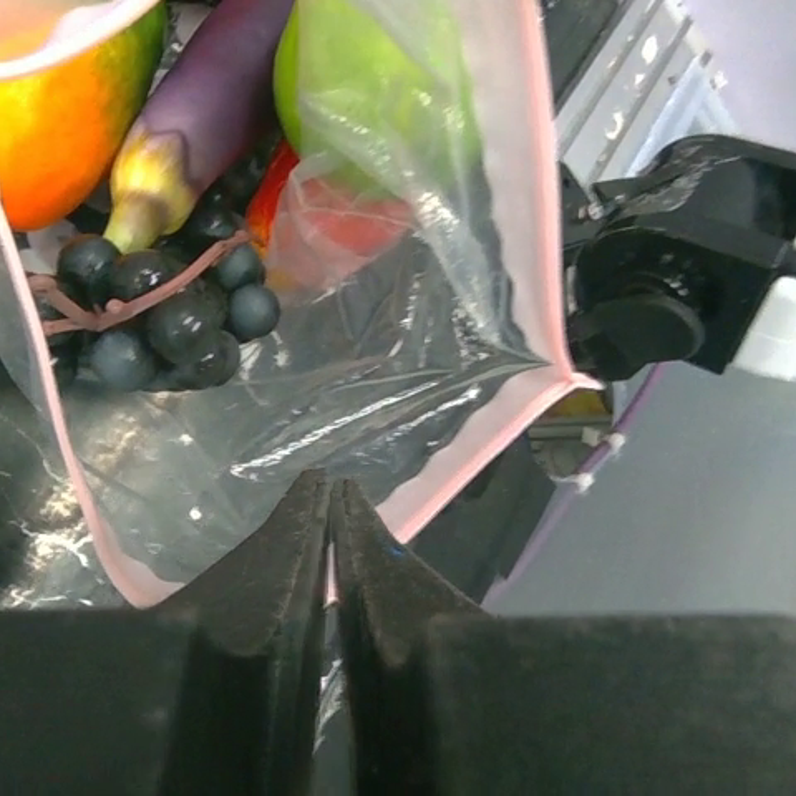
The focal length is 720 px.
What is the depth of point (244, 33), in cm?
24.6
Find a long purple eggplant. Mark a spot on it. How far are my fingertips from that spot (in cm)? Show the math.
Where the fingertips would meet: pixel (327, 490), depth ~ 14.9 cm
Long purple eggplant: pixel (208, 116), depth ~ 23.4 cm
Forward = object depth - fingertip depth = 23.4 - 14.9 = 8.5 cm
Right of the fingertips ~ -4.0 cm
Down from the fingertips ~ -11.2 cm
Total distance = sqrt(forward**2 + right**2 + down**2) = sqrt(8.5**2 + (-4.0)**2 + (-11.2)**2) = 14.6 cm
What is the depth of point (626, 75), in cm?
47.1
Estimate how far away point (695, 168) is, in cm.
27.9
